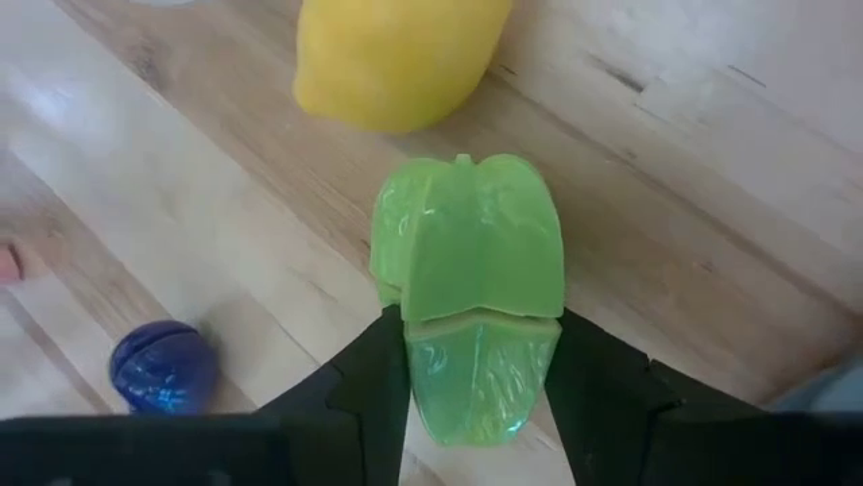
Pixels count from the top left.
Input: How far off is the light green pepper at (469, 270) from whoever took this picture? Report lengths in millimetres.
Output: ~88 mm.
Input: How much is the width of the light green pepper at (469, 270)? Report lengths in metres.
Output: ~0.042 m.
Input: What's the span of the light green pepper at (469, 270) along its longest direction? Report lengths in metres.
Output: ~0.065 m.
